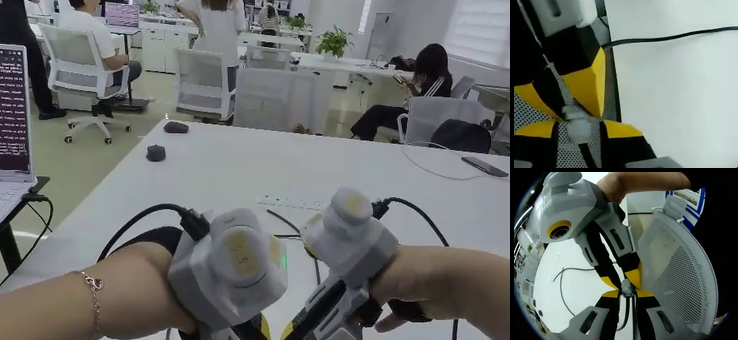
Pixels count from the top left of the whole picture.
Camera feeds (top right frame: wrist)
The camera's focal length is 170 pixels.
[request] camera to the surface at (676,34) distance pls
(Unit: centimeters)
[reply] 31.2 cm
[request] The surface at (634,53) is how far from the camera in centimeters?
[reply] 31.8 cm
[request] For this image, is the camera closer to the surface at (684,157) or not, when compared with the surface at (646,26)?
[reply] Yes
[request] Need the farther of the surface at (536,134) and the surface at (701,87) from the camera.
[reply] The surface at (701,87)
[request] How far from the camera would you say the surface at (605,24) is in centimeters?
[reply] 36.4 cm
[request] How far do you reckon the surface at (701,87) is from the surface at (605,24) in centimeters?
[reply] 25.3 cm
